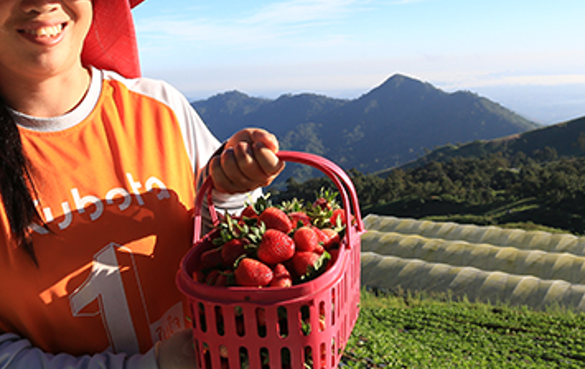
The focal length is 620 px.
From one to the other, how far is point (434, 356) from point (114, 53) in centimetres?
1020

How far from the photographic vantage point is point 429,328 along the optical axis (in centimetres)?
1539

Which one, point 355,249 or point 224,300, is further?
point 355,249

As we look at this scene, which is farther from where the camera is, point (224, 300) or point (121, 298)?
point (121, 298)

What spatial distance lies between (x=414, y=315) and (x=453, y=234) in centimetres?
1333

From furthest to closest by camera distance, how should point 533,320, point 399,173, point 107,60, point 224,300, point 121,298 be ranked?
point 399,173
point 533,320
point 107,60
point 121,298
point 224,300

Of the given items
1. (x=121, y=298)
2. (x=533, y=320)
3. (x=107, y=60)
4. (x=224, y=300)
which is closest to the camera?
(x=224, y=300)

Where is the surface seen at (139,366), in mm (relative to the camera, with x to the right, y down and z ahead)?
(-293, 344, 1293)

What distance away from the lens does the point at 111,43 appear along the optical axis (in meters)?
1.75

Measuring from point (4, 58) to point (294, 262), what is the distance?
79 centimetres

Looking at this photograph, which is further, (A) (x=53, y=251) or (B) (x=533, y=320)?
(B) (x=533, y=320)

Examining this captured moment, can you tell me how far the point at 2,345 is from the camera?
1.30m

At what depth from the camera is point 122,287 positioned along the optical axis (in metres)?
1.47

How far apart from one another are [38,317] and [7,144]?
37cm

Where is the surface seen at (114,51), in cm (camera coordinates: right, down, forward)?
(-50, -38, 175)

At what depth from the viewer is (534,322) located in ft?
54.1

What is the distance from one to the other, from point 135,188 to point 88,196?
0.35 feet

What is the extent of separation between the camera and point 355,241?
5.29ft

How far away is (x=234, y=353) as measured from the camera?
126 cm

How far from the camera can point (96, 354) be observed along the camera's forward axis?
4.39 feet

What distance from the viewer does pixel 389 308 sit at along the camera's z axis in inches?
728

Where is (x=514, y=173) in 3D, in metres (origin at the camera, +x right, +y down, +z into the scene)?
(25.41, -1.37, 68.71)

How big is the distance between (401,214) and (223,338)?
60070 millimetres
